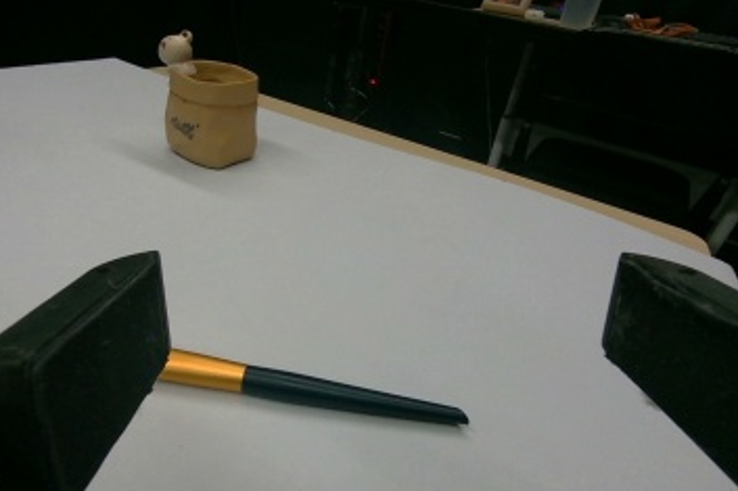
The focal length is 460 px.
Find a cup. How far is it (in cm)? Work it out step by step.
Location: (212, 95)
Endpoints: (165, 112), (255, 116)
Span in pixels = √((255 − 165)² + (116 − 112)²) = 90 px
True span ≈ 7.9 cm
Depth = focal length × true span ÷ span in pixels = 460 × 7.9 ÷ 90 = 40.4 cm
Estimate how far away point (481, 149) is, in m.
1.942
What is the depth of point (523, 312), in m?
0.290
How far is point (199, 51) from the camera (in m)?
1.393
